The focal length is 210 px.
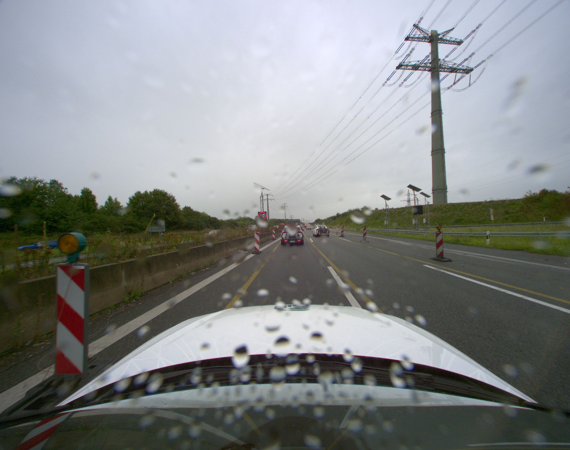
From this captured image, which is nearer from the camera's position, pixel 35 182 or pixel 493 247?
pixel 493 247

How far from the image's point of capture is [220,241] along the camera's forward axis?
37.6 ft

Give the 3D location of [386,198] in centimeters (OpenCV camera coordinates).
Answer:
(1649, -414, 3617)

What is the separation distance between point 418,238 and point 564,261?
1363cm

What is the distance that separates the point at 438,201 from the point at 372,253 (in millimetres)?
67826

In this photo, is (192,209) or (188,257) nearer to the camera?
(188,257)

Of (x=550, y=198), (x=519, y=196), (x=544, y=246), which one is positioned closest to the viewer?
(x=544, y=246)

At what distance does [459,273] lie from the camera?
21.0 ft

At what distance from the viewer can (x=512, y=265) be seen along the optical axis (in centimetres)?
738

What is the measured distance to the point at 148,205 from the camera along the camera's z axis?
52353 millimetres

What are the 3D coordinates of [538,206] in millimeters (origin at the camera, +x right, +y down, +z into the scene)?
(44224, -2979, 37777)

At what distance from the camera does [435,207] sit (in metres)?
53.1

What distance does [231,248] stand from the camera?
11.6 meters

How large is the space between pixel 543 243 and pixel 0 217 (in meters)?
62.9

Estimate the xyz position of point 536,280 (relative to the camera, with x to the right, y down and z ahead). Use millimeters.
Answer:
(6416, 1444, 5525)

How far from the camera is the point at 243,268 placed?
25.1 ft

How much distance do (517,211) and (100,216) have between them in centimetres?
8267

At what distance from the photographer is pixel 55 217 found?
3831cm

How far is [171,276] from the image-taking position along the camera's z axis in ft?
19.7

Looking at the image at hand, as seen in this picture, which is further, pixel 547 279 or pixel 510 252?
pixel 510 252

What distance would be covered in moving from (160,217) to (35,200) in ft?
66.8

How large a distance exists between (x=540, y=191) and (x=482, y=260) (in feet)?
167

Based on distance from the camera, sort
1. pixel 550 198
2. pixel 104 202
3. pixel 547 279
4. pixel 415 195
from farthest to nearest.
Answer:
pixel 104 202 → pixel 550 198 → pixel 415 195 → pixel 547 279
